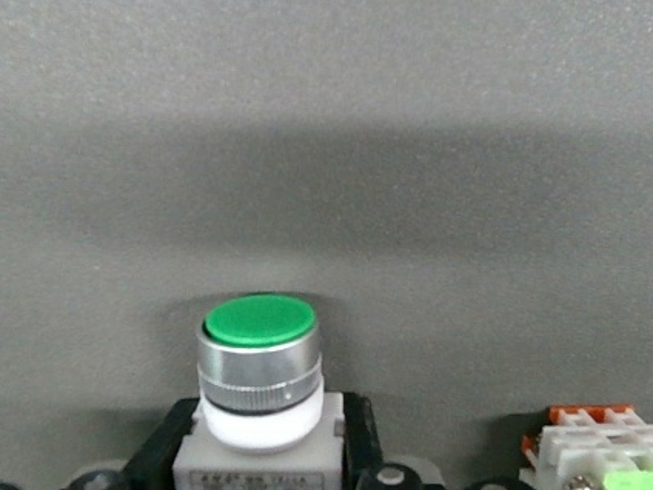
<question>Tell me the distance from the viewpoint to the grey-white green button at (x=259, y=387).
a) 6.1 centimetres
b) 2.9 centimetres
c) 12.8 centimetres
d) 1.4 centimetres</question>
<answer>c)</answer>
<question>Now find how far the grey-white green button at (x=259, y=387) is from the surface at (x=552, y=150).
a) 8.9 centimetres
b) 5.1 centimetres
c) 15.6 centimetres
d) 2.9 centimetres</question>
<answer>a)</answer>
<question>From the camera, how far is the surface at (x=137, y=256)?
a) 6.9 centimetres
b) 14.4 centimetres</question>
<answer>b)</answer>
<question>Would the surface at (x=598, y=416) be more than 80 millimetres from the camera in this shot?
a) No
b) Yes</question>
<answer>b)</answer>
